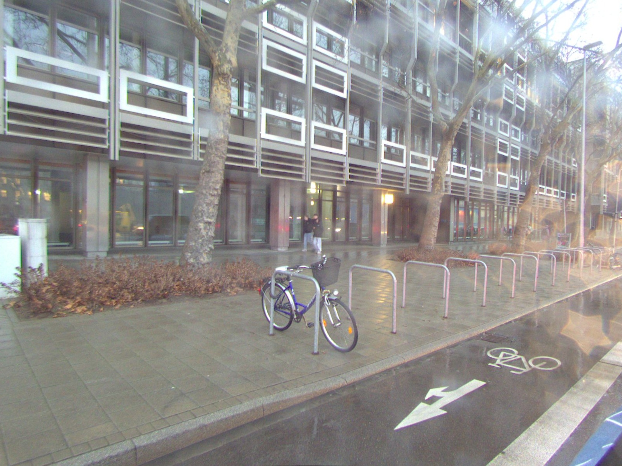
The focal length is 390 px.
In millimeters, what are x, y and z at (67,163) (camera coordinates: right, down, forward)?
(-8724, -2402, 13771)

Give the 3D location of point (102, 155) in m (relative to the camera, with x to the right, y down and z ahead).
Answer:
(-6.51, -2.33, 11.95)

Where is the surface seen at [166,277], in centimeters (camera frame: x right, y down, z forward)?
(-296, 87, 795)

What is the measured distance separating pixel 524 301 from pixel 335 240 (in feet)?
51.1

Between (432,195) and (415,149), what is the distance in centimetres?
898

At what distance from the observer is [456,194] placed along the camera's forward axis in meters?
27.2

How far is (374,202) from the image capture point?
73.3 ft

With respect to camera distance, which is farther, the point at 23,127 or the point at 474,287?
the point at 23,127

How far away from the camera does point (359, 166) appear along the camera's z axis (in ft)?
59.8

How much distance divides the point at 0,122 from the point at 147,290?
6197 millimetres

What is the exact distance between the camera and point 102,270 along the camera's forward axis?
7821mm

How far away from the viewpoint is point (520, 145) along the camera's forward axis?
32.6 meters

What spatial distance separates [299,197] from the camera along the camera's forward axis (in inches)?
854

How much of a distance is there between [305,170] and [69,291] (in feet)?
35.3

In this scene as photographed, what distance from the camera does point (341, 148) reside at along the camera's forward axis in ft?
56.8

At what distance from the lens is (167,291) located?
6698mm

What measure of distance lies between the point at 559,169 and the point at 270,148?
41306 mm

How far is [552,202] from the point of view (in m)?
39.9

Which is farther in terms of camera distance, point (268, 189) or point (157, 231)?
point (157, 231)

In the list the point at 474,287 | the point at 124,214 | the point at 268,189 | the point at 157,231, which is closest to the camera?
the point at 474,287

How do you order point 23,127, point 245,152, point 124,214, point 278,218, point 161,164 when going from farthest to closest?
1. point 124,214
2. point 278,218
3. point 245,152
4. point 161,164
5. point 23,127

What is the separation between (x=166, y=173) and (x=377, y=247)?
35.7 ft

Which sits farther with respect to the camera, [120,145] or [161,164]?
[161,164]
